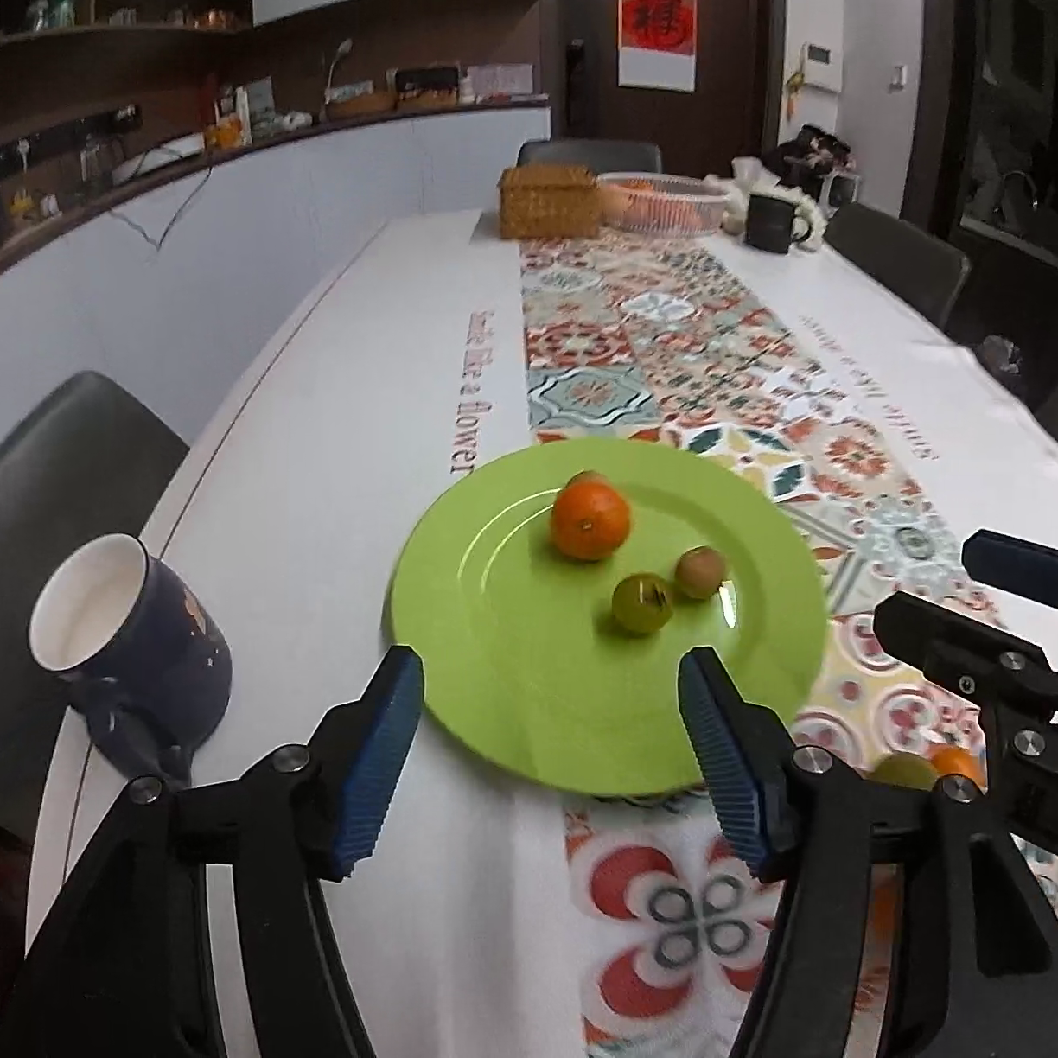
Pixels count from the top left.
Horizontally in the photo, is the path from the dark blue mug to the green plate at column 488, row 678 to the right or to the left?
Right.
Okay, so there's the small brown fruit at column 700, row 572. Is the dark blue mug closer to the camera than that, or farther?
Closer.
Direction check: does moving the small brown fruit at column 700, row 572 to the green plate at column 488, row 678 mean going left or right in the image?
Left.
